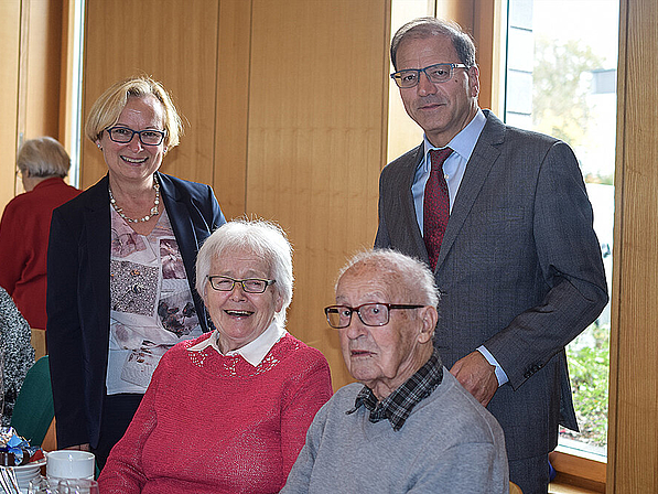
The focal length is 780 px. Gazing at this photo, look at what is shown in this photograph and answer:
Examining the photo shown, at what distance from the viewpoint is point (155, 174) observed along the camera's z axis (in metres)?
2.66

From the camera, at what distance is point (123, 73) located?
480 centimetres

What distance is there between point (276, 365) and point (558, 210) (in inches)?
32.5

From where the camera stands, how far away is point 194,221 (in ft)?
8.53

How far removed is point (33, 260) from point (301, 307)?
1674mm

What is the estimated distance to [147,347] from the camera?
243 centimetres

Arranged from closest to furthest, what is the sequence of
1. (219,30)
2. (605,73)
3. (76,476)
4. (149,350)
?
(76,476)
(149,350)
(605,73)
(219,30)

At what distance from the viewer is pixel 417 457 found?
1492mm

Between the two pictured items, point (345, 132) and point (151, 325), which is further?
point (345, 132)

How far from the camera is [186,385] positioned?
7.02ft

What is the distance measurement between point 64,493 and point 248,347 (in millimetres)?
841

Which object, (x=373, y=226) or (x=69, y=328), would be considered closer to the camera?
(x=69, y=328)

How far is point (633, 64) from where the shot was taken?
7.51ft

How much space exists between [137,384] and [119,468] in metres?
0.40

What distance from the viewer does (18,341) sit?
2.65 meters

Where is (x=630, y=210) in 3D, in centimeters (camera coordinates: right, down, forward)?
(89, -11, 231)

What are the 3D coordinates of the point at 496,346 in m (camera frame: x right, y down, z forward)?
(0.39, 0.23, 1.81)

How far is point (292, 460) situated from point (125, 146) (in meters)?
1.15

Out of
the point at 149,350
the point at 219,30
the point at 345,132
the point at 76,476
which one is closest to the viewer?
the point at 76,476

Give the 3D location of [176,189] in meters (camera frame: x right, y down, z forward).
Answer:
(-0.51, -0.20, 2.64)

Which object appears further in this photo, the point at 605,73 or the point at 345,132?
the point at 345,132

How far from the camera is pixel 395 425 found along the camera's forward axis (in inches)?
61.4

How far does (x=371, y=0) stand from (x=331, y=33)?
0.90ft
